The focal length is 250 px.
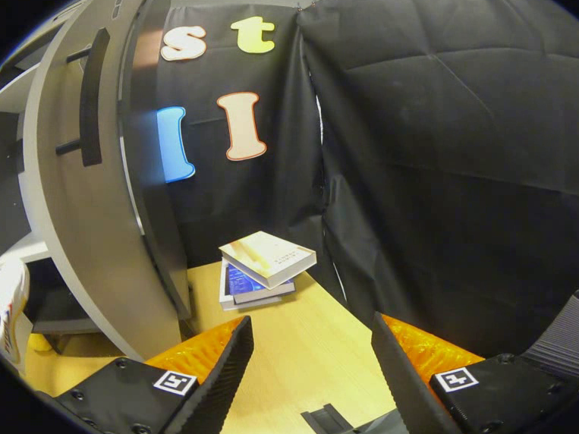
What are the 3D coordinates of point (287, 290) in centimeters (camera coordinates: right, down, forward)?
(-0.8, 21.2, 59.4)

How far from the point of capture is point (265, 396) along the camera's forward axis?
12.85 inches

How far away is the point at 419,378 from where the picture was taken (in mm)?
65

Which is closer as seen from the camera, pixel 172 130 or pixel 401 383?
pixel 401 383

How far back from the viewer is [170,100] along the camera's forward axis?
70.1 centimetres

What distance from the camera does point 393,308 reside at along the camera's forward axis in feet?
2.65

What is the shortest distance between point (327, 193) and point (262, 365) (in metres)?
0.79

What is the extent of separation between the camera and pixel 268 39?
31.65 inches

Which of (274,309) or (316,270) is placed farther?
(316,270)

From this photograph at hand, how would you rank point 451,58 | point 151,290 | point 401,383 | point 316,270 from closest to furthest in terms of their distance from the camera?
1. point 401,383
2. point 151,290
3. point 451,58
4. point 316,270

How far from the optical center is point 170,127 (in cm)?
67.6

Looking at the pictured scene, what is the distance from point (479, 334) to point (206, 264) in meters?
1.00

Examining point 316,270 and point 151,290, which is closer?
point 151,290

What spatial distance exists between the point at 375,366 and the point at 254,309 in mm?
344

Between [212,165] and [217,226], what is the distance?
10.34 inches

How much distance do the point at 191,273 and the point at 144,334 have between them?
636mm

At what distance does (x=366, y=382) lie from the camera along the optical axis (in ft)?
1.08

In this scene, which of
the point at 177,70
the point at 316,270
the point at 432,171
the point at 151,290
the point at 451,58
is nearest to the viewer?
the point at 151,290

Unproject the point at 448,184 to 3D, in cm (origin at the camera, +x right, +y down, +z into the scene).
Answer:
(39.6, -9.4, 50.9)

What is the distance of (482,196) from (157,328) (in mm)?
683

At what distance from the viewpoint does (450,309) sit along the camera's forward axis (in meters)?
0.57

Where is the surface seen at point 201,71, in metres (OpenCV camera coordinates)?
(-0.352, -0.627, 0.725)

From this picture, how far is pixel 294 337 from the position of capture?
0.48m
